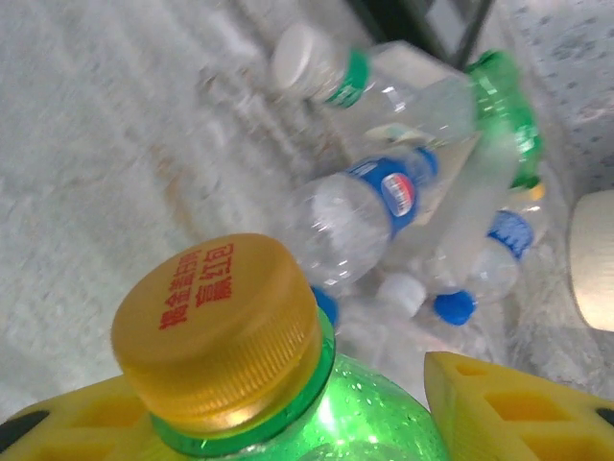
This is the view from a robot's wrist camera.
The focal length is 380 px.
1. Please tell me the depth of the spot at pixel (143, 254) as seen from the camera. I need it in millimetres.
192 mm
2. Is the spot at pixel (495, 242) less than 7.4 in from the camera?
no
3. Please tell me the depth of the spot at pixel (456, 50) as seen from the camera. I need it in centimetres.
32.0 cm
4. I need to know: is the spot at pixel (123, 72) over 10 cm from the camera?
yes
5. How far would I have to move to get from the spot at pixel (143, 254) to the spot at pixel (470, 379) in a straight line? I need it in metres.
0.168 m
